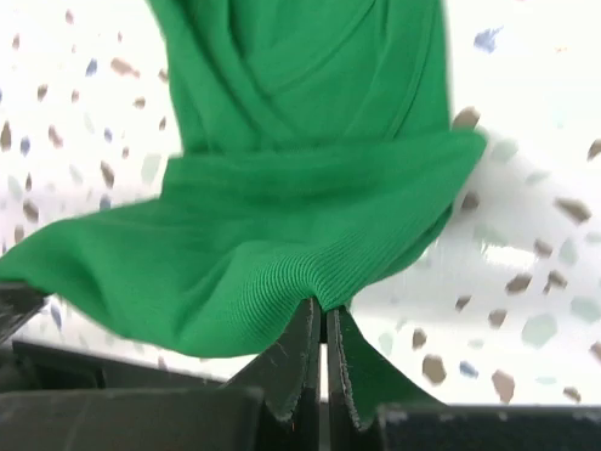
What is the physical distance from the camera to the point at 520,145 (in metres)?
0.237

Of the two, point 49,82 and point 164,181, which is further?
point 49,82

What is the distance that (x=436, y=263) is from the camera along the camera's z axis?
0.885 ft

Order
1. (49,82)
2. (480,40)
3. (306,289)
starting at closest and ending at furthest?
(306,289) < (480,40) < (49,82)

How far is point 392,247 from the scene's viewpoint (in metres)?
0.181

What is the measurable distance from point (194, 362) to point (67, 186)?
18.1cm

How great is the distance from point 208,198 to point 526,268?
193mm

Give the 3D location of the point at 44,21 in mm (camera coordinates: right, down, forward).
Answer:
(-195, -155, 383)

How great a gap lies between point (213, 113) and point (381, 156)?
4.36 inches

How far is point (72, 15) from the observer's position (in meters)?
0.367

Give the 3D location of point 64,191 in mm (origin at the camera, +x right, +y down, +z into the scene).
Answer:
(-196, -28, 411)

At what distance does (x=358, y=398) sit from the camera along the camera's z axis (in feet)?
0.238

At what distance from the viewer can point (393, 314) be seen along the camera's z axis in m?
0.288

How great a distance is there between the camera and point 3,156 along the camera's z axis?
44.2 cm

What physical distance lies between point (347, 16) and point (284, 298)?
0.572 ft

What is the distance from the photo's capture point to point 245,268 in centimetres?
16.3

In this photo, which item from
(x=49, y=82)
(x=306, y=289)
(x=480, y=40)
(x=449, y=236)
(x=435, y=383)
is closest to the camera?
(x=306, y=289)

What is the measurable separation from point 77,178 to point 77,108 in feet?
0.180

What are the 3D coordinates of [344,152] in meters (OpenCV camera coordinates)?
(0.025, -0.041, 0.270)

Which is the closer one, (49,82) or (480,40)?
(480,40)

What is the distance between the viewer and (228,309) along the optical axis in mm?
164

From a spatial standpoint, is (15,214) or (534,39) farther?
(15,214)

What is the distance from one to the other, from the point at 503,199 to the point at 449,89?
64 mm
